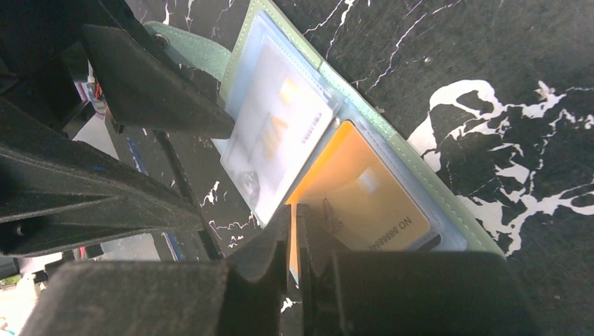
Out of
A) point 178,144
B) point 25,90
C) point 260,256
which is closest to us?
point 260,256

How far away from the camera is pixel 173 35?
18.2 cm

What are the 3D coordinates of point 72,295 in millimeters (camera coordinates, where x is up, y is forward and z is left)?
(-14, 33, 25)

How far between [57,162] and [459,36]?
13.9 centimetres

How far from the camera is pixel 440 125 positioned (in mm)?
106

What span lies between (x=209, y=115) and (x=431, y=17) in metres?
0.125

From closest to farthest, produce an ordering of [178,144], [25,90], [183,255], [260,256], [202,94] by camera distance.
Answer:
[260,256]
[25,90]
[202,94]
[178,144]
[183,255]

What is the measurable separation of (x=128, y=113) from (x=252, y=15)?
94mm

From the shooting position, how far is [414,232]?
11.8 cm

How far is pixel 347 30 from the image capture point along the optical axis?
12.4 centimetres

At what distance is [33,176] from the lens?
111 mm

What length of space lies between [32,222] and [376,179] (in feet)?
0.486

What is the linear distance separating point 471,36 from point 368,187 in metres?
0.064

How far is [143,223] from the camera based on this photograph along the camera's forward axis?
5.28 inches

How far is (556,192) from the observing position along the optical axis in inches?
3.42

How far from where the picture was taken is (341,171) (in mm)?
136

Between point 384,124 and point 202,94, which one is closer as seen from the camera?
point 384,124

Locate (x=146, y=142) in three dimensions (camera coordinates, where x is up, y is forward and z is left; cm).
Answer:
(3.1, 32.7, 16.4)

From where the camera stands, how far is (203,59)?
0.628 ft

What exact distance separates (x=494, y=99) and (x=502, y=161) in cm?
1.9

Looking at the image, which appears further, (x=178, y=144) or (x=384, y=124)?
(x=178, y=144)

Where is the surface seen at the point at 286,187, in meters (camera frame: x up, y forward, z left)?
(-0.009, 0.162, 0.006)
